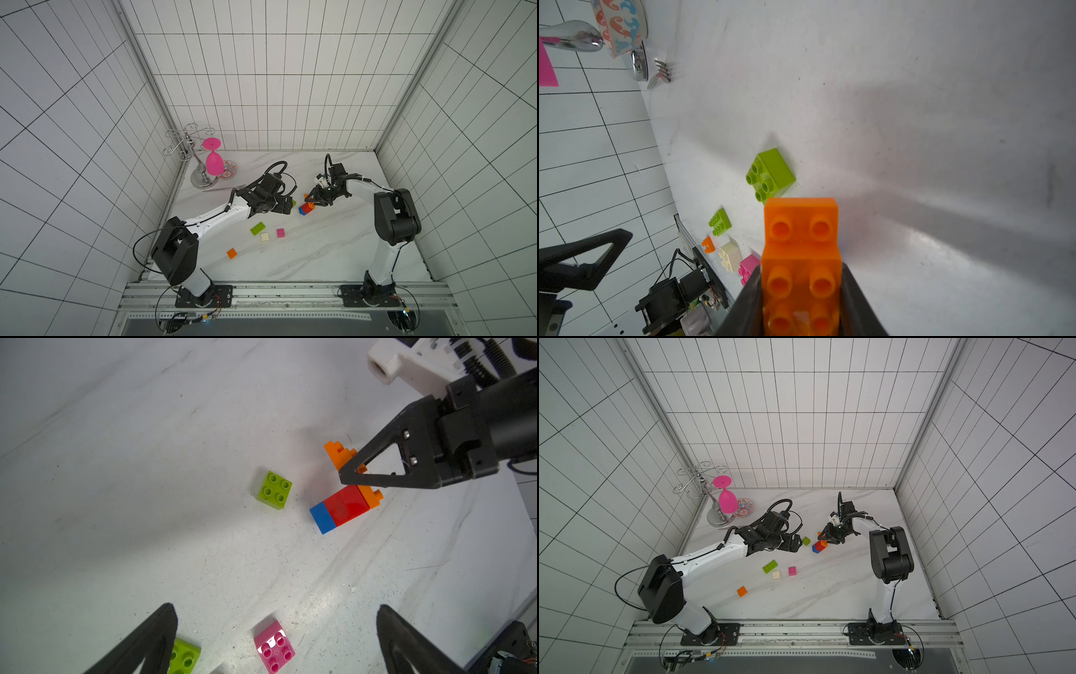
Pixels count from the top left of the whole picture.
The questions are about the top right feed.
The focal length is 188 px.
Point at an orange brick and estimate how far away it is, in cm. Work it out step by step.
Position in the image: (802, 232)
Edges: (761, 267), (841, 267)
Size in the image = 841 − 761 = 80 px
Actual size ≈ 3.3 cm
Distance from the camera = focal length × actual size ÷ size in the image = 188 × 3.3 ÷ 80 = 7.8 cm
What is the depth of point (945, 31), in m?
0.070
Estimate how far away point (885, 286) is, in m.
0.118
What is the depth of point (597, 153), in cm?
54.2
